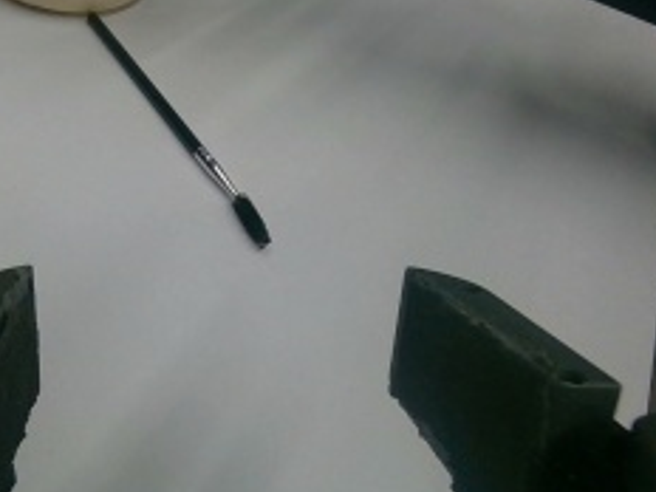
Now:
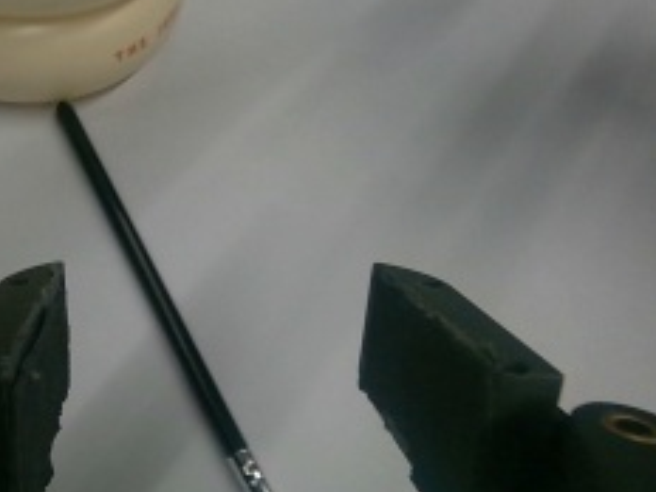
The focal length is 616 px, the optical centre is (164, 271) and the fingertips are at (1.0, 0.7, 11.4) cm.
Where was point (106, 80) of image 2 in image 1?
[119, 0]
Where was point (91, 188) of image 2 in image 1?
[128, 75]
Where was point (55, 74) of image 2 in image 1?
out of view
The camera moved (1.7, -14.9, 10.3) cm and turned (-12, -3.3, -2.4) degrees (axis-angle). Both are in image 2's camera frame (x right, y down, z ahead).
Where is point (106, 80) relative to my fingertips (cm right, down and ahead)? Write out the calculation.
In image 1: (119, 0)
Lens distortion: small
Corrected for the turn = (119, 0) rotated by (12, 3.3, 2.4) degrees = (167, -173)
Shift in y = -173 − 80 = -253 px
Pixels from centre = -173 − 271 = -444 px
Depth = (focal length × move down − pixels from centre × move ahead) ÷ shift = (616 × (-14.9) − (-444) × 10.3) ÷ (-253) = (-9178.4 − (-4573.2)) ÷ (-253) = -4605.2 ÷ (-253) = 18.2 cm
Right of the camera = (x − centre x) × depth ÷ focal length = (106 − 164) × 18.2 ÷ 616 = -1.7 cm
Down from the camera = (y − centre y) × depth ÷ focal length = (80 − 271) × 18.2 ÷ 616 = -5.6 cm
Offset = (right, down, depth) − fingertips = (-1.7, -5.6, 18.2) − (1.0, 0.7, 11.4) = (-2.7, -6.3, 6.8) cm
If I closed now, would that point be between the fingertips? no
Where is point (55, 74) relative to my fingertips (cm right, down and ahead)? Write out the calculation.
In image 1: out of view, so can't triangulate
Depth by eye ≈ 17.8 cm
Right of the camera = (x − centre x) × depth ÷ focal length = (55 − 164) × 17.8 ÷ 616 = -3.1 cm
Down from the camera = (y − centre y) × depth ÷ focal length = (74 − 271) × 17.8 ÷ 616 = -5.7 cm
Offset = (right, down, depth) − fingertips = (-3.1, -5.7, 17.8) − (1.0, 0.7, 11.4) = (-4.1, -6.4, 6.4) cm
If I closed now, would that point be between the fingertips? no
